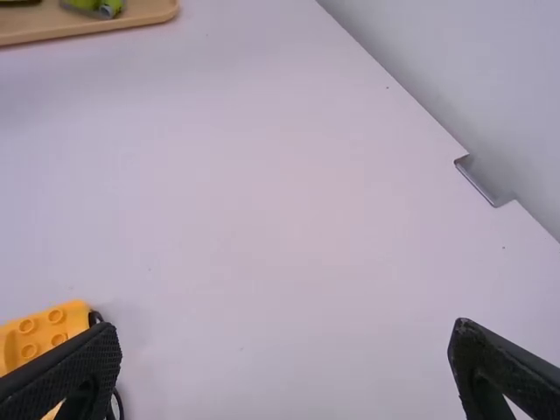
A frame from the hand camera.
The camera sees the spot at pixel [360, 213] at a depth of 31 centimeters.
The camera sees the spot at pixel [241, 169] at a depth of 32 centimeters.
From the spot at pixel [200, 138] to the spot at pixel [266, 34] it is 20 centimeters.
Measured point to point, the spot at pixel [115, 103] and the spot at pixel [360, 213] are 27 centimeters apart.
